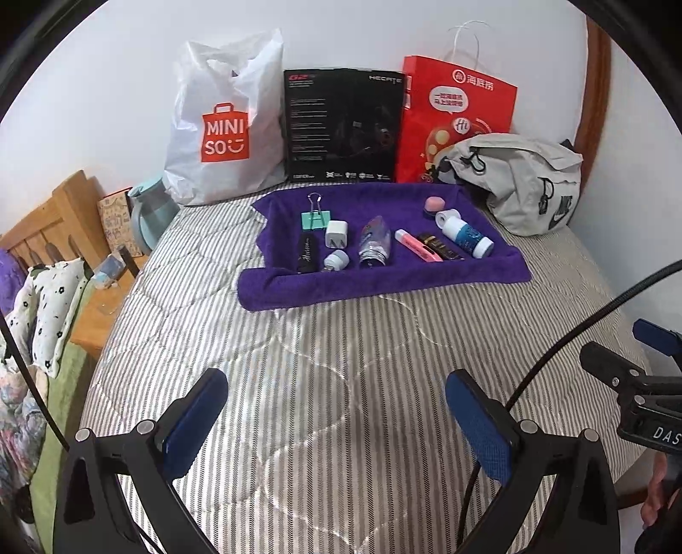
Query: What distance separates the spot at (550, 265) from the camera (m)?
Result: 0.350 m.
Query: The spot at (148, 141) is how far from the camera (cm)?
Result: 43.0 cm.
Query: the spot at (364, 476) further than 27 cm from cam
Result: No.
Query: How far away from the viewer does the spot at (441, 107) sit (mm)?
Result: 345 mm.
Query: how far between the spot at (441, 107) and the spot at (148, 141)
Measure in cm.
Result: 65.3 cm.
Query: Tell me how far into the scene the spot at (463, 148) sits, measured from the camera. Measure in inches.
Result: 14.3 in.
